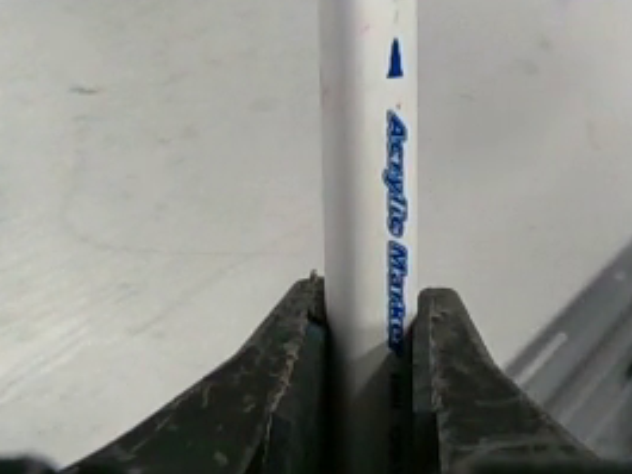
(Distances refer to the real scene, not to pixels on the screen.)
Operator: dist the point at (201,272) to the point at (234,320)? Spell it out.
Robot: two centimetres
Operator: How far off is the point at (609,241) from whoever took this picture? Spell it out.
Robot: forty-two centimetres
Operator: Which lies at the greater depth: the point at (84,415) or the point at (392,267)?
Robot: the point at (84,415)
